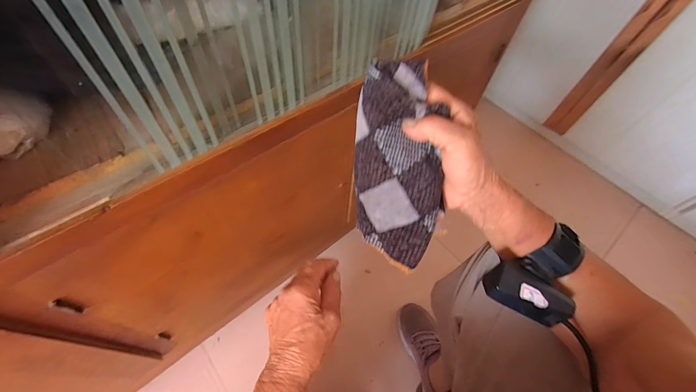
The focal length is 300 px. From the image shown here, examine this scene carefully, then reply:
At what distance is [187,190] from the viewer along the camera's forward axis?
0.290 metres

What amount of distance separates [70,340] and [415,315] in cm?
58.4

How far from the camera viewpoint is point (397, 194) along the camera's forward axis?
26.9 cm

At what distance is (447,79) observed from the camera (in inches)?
22.73

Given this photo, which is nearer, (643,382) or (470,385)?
(643,382)

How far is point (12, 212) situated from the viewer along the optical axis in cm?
23.7

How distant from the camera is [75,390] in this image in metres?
0.406

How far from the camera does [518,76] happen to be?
1077mm

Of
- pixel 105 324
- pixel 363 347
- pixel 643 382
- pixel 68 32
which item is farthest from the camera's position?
pixel 363 347

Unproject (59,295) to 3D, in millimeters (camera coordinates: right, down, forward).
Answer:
(-264, 91, 276)

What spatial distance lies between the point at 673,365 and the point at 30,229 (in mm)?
511

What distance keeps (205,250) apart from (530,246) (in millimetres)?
369

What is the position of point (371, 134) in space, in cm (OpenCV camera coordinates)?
(2.0, -5.4, 26.2)

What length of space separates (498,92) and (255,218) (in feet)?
3.633

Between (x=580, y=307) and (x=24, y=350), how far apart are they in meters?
0.517

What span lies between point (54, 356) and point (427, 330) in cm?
59.9

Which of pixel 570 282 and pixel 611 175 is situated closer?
pixel 570 282

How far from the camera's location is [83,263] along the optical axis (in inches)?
10.64

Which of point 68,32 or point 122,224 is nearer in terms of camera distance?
point 68,32

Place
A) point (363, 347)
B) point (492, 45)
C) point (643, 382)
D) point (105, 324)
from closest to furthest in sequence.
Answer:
point (643, 382), point (105, 324), point (492, 45), point (363, 347)

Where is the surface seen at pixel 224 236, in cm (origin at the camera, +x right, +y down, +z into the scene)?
(-16.2, 5.3, 39.7)

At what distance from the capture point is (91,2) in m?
0.167

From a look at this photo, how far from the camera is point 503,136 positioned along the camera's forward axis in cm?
123.9
